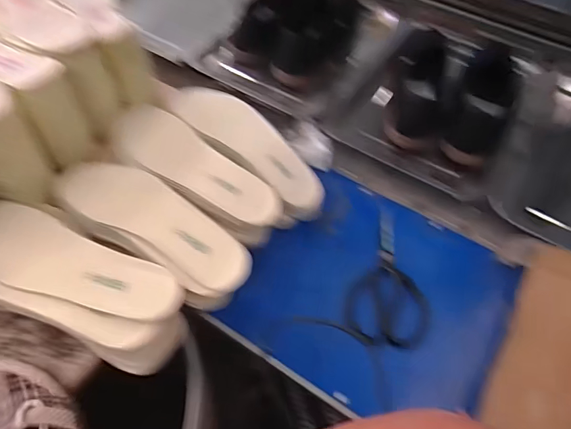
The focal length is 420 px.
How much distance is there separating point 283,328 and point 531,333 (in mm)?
297

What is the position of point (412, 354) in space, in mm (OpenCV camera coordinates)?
(157, 173, 520)

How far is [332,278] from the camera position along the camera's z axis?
570mm

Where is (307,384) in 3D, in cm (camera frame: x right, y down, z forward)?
(2.6, 20.0, 49.7)

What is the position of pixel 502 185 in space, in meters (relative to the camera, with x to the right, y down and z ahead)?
(0.305, -0.041, 0.595)

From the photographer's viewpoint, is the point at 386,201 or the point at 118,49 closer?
the point at 118,49

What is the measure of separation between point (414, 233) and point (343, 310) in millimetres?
156

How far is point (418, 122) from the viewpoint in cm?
63.7

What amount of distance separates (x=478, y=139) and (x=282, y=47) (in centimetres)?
33.1

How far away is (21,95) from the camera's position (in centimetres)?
47.8

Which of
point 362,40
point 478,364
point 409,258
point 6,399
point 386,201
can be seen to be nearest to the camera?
point 6,399

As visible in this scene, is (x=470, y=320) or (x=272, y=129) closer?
(x=470, y=320)

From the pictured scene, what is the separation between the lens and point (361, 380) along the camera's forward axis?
503mm

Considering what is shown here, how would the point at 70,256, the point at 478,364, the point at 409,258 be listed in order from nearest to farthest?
1. the point at 70,256
2. the point at 478,364
3. the point at 409,258

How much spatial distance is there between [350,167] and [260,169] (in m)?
0.154

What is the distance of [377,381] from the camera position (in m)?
0.506

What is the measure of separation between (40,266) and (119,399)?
1.432 ft

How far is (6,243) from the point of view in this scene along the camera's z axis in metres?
0.465

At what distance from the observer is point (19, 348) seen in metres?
0.471

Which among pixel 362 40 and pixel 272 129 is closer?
pixel 272 129

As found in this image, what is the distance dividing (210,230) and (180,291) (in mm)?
83

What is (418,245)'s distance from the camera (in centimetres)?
59.0

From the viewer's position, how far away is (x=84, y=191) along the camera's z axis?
514 millimetres
